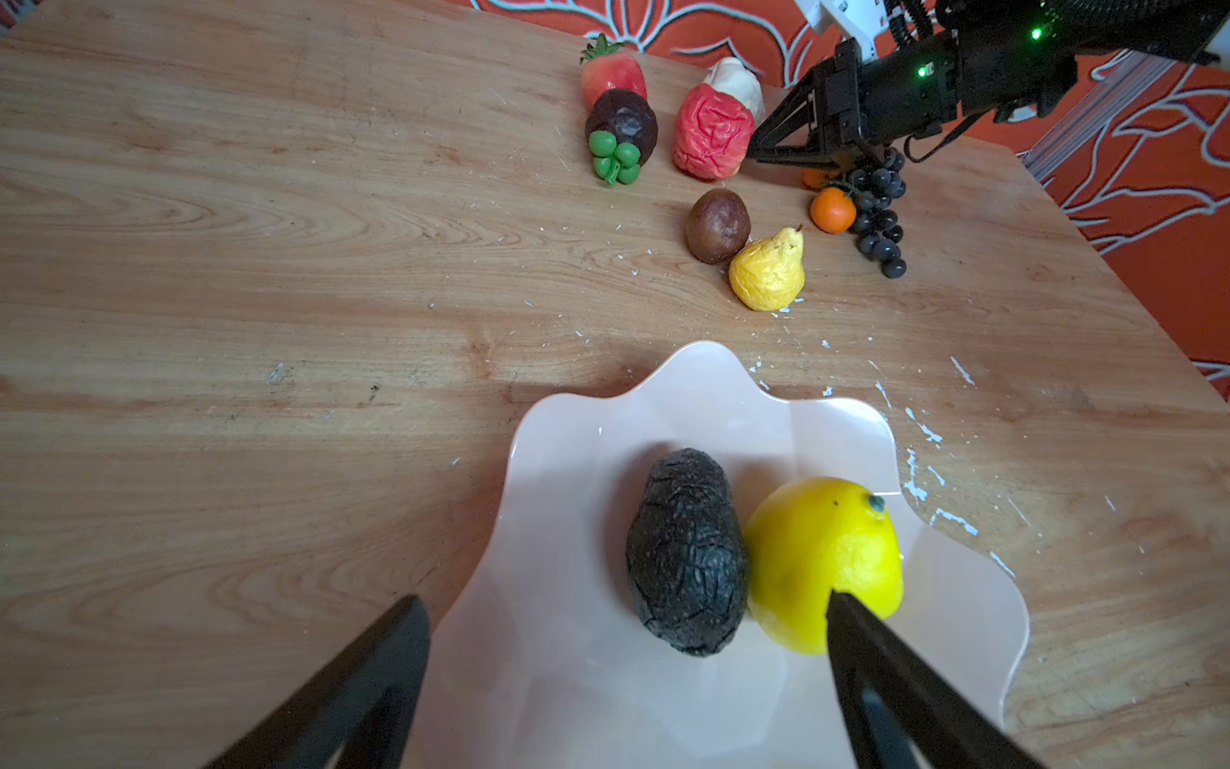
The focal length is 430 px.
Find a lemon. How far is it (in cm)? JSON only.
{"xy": [818, 552], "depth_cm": 17.2}
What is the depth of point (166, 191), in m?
0.268
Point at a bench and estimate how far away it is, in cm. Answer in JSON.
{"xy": [267, 267], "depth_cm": 26.1}
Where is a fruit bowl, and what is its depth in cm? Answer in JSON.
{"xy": [565, 664], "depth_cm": 18.5}
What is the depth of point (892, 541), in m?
0.173
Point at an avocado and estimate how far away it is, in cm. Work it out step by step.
Location: (690, 552)
Endpoints: (626, 565), (744, 543)
Apparent size = √((744 - 626)² + (565 - 543)²) = 120 px
True size ≈ 5.2 cm
Distance = focal length · true size / apparent size = 430 · 5.2 / 120 = 18.6 cm
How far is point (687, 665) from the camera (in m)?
0.210
